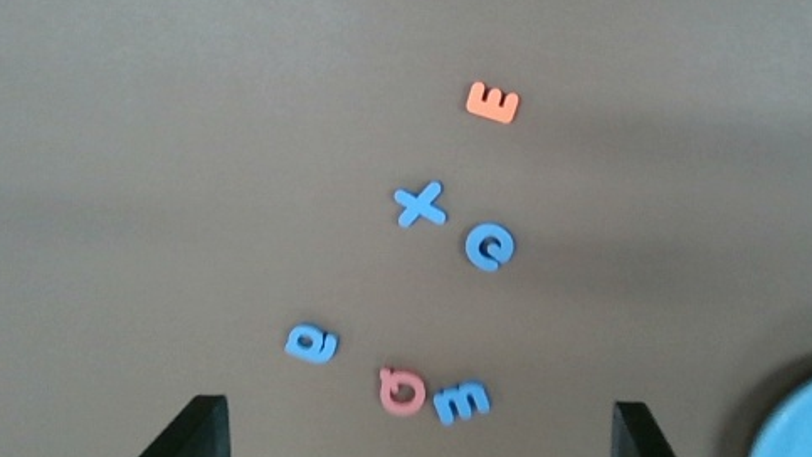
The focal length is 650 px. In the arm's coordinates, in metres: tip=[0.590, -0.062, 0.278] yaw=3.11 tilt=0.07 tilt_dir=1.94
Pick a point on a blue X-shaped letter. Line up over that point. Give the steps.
Blue X-shaped letter: at (417, 205)
Where the gripper would land: (435, 214)
Gap right in the picture ≈ -0.012 m
Gap up in the picture ≈ 0.007 m
Picture right, in the arm's axes = (cos(yaw), sin(yaw)) = (cos(3.11), sin(3.11)) = (-1.000, 0.032)
Picture up, in the arm's axes = (-sin(yaw), cos(yaw)) = (-0.032, -1.000)
Move = gap right · picture right + gap up · picture up = -0.012 · (-1.000, 0.032) + 0.007 · (-0.032, -1.000) = (0.012, -0.007) m
Goal = tip + move = (0.590, -0.062) + (0.012, -0.007) = (0.602, -0.069) m
Distance to move = √(0.012² + (-0.007)²) = 0.014 m
Lined up already (within 0.02 m)? 0.014 < 0.02, so yes
